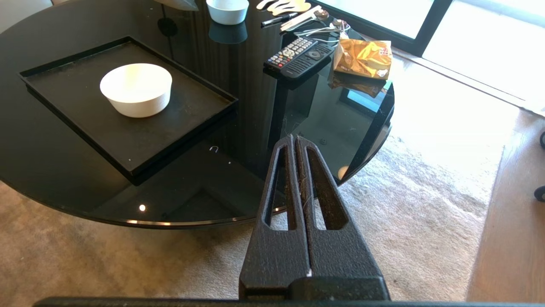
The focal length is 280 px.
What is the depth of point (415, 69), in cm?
167.4
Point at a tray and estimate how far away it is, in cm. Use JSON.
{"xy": [135, 142], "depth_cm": 47.1}
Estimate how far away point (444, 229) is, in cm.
94.7
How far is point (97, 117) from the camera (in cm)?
50.2
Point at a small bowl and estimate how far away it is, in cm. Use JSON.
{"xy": [135, 85], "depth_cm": 55.3}
